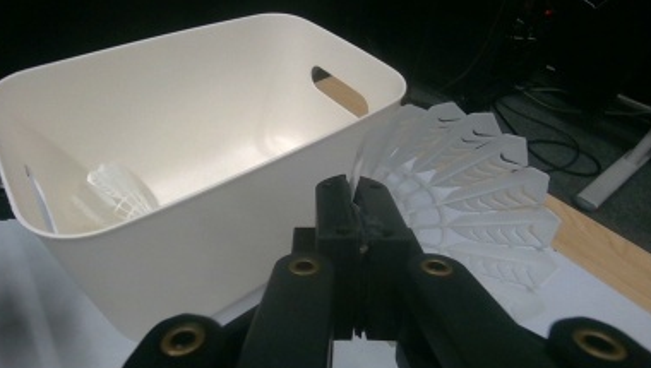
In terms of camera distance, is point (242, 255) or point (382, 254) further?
point (242, 255)

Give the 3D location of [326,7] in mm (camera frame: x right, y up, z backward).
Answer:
(2, 665, -1406)

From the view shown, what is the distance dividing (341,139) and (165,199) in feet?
0.727

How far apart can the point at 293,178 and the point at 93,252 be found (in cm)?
11.5

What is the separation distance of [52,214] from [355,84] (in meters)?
0.255

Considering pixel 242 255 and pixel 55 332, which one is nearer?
pixel 242 255

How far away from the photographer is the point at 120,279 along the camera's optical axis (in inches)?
7.70

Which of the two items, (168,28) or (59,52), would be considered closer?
(59,52)

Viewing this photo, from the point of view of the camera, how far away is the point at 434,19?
53.08 inches

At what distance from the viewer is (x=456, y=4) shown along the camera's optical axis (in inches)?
50.37

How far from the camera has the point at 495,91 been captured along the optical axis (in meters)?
1.665

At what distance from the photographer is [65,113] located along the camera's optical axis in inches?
11.36

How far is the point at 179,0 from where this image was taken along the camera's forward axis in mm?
1092

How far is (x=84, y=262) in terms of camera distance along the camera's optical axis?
0.579 ft

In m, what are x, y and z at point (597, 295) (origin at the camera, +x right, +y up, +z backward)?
(0.236, -0.097, -0.330)

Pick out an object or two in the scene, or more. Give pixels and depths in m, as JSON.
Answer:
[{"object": "white bin", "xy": [206, 154], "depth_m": 0.401}]

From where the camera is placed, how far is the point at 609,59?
131.1 cm

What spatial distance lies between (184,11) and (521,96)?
4.873 ft
